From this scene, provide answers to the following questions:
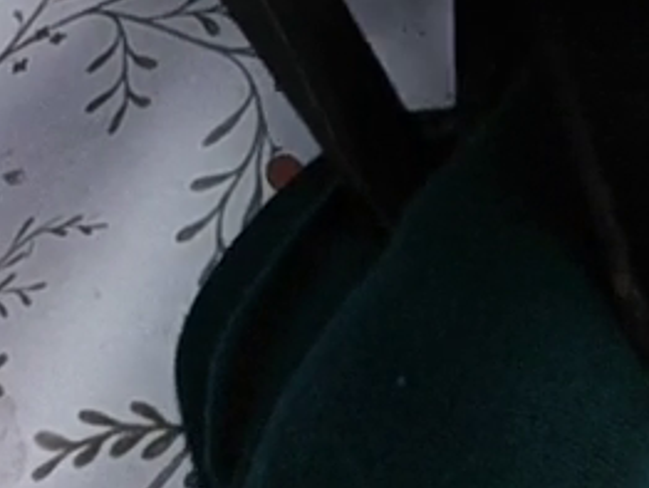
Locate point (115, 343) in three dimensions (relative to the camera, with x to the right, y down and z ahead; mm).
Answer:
(-36, 17, 142)

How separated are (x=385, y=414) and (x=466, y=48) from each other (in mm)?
69

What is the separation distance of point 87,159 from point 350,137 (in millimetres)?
69

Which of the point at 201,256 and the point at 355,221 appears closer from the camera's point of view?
the point at 355,221

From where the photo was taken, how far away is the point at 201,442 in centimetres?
12.7

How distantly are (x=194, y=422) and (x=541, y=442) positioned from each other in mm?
65

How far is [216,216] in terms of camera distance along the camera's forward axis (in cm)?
15.0

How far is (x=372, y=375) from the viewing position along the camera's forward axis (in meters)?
0.089

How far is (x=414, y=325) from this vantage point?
8.9cm

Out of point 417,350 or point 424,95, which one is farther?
point 424,95

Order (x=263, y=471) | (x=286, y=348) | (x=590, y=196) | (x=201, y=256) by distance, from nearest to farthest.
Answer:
(x=590, y=196) → (x=263, y=471) → (x=286, y=348) → (x=201, y=256)

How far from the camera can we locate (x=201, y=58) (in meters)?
0.170

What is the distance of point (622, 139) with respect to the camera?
69 millimetres

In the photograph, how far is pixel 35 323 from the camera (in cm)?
14.6

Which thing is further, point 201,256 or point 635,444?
point 201,256

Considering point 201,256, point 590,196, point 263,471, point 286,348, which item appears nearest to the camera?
point 590,196

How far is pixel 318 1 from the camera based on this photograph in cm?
10.7

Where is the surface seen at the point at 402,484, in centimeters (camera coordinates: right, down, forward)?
(0.7, 2.5, 8.4)

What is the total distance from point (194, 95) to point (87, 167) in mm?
25

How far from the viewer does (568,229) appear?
8.8 centimetres

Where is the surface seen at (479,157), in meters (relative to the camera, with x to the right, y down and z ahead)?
(0.018, -0.010, 0.097)
